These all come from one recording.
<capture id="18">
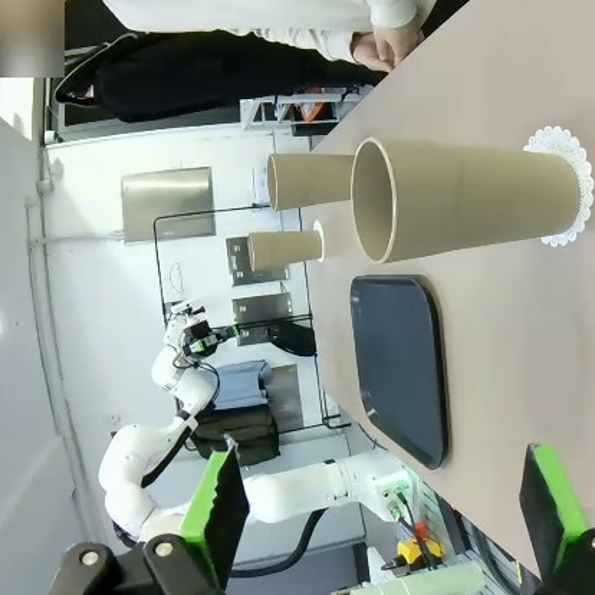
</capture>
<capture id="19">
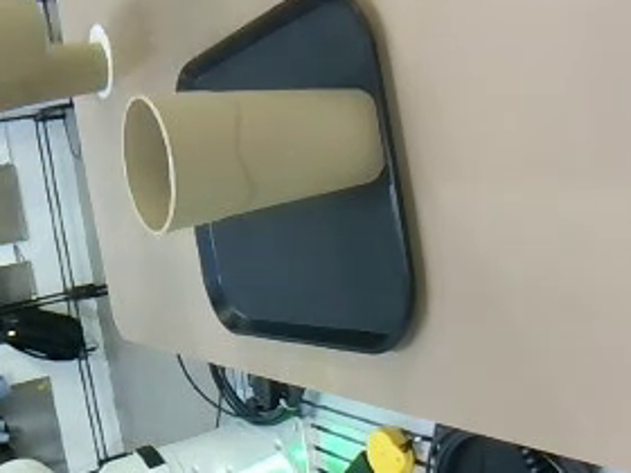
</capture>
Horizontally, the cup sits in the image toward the left.
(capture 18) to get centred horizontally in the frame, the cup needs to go left.
